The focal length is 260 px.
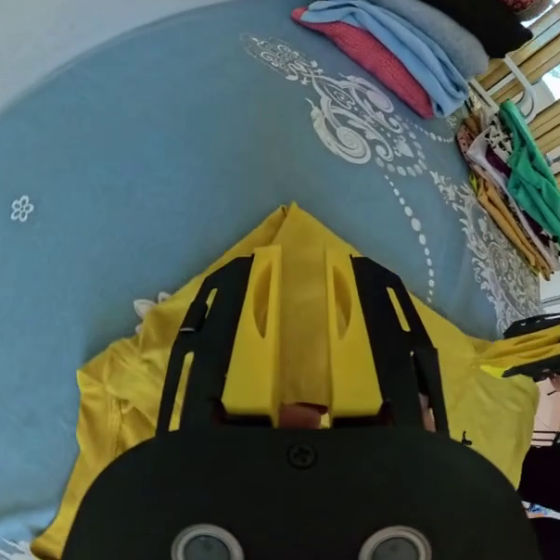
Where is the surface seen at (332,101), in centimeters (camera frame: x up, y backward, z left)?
(26.2, -32.3, -7.3)

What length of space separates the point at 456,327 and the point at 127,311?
359 mm

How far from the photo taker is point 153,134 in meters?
0.214

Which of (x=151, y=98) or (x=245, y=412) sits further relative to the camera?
(x=151, y=98)

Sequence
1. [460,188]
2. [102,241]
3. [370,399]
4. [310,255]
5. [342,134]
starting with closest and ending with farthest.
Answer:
[370,399] < [102,241] < [310,255] < [342,134] < [460,188]

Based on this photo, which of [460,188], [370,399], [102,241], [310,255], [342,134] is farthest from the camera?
[460,188]

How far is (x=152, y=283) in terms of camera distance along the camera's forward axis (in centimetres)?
19.2

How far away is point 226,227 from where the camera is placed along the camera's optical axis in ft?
0.734

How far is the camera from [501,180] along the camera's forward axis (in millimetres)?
389

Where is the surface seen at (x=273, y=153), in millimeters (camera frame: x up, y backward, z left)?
(135, -260, 9)

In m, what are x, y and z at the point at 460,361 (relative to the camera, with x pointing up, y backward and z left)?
(-0.111, -0.282, -0.232)

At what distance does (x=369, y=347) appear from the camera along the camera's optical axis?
0.249 ft

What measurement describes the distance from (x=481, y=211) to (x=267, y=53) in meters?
0.495

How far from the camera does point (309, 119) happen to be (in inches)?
11.55

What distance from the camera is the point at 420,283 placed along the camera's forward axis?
0.983ft

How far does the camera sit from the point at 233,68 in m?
0.269

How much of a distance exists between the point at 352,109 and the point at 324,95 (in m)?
0.052

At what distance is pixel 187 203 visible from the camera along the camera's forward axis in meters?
0.215

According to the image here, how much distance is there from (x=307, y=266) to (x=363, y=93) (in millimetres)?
356

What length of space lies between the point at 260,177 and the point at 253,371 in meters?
0.217

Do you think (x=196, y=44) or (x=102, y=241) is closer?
(x=102, y=241)

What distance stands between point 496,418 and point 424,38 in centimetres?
67.3

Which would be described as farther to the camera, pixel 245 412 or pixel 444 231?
pixel 444 231
